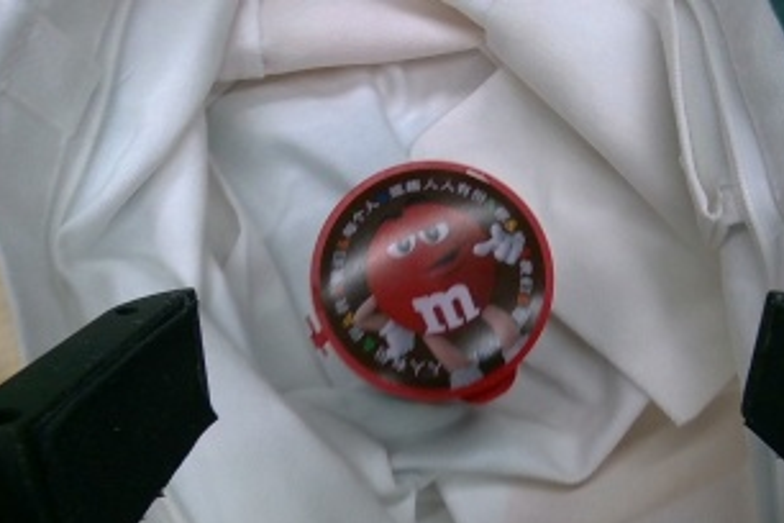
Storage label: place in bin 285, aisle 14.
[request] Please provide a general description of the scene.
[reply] A round red container with a cartoon candy character on its lid rests on rumpled white fabric. Two black gripper fingers are visible at the left and right edges of the picture.
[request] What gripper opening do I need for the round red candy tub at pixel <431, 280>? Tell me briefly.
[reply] Maybe 63 millimetres.
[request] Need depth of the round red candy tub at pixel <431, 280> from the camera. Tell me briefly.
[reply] About 145 millimetres.
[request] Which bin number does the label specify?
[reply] The label specifies bin 285.
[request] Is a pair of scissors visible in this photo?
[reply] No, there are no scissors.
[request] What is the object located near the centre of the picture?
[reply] It is a round red M&M's candy container with a cartoon character on its lid.
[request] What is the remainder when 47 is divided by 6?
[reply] The remainder is 5.
